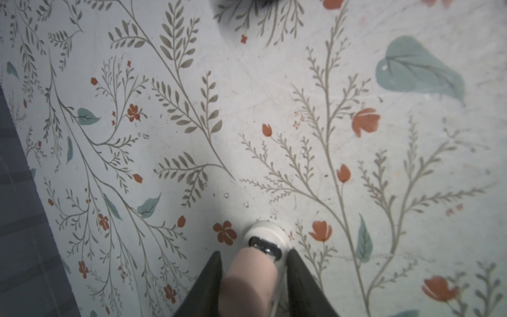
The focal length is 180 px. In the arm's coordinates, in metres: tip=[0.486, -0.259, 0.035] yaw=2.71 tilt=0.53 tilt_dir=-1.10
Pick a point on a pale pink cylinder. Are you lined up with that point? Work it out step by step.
Pale pink cylinder: at (249, 281)
Going straight down, the gripper lands at: (252, 261)
Gap right in the image ≈ 0.009 m
Gap up in the image ≈ 0.010 m (measured parallel to the ground, though from here the point appears below the landing spot)
Image right, in the arm's axes = (cos(yaw), sin(yaw)) = (cos(2.71), sin(2.71)) = (-0.908, 0.418)
Image up, in the arm's axes = (-sin(yaw), cos(yaw)) = (-0.418, -0.908)
Move = gap right · image right + gap up · image up = 0.009 · (-0.908, 0.418) + 0.010 · (-0.418, -0.908) = (-0.012, -0.005) m
New position = tip + move = (0.486, -0.259) + (-0.012, -0.005) = (0.474, -0.264) m
Distance to move = √((-0.012)² + (-0.005)²) = 0.013 m
Lined up (within 0.02 m)? 0.013 < 0.02, so yes
